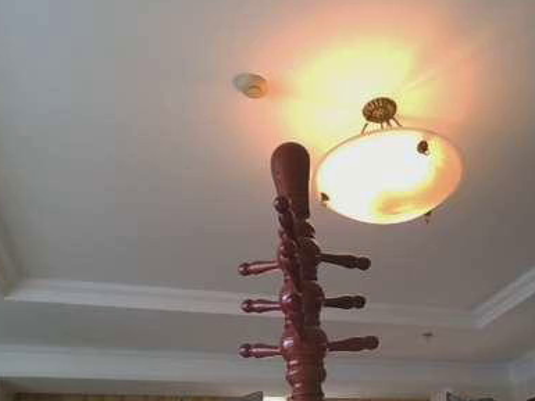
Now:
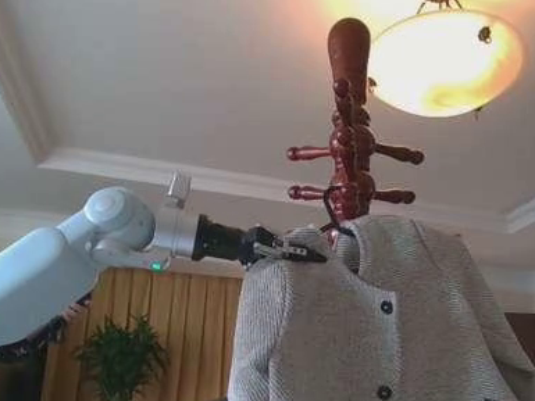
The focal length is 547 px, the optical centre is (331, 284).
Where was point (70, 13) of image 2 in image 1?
[36, 154]
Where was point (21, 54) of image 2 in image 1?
out of view
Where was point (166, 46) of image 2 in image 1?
[128, 177]
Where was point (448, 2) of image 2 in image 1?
[388, 121]
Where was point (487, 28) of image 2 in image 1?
[424, 142]
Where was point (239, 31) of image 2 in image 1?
[198, 159]
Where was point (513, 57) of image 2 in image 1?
[452, 165]
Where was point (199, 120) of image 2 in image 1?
[164, 243]
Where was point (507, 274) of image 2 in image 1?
[484, 368]
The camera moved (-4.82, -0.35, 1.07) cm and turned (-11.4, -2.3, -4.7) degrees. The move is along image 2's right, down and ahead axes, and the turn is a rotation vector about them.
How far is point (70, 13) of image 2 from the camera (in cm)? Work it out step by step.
In image 1: (36, 154)
Lens distortion: small
Corrected for the turn = (36, 154) rotated by (11.4, 2.3, 4.7) degrees = (60, 11)
Disparity in x = 60 - 70 = -10 px
Pixels from centre = 60 - 331 = -271 px
Depth = (focal length * move right - pixels from centre * move ahead) / disparity = (547 * (-4.82) - (-271) * 1.07) / (-10) = (-2636.54 - (-289.97)) / (-10) = -2346.57 / (-10) = 234.7 cm
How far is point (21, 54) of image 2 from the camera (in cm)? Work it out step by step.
In image 1: out of view, so can't triangulate
Depth: about 260.0 cm
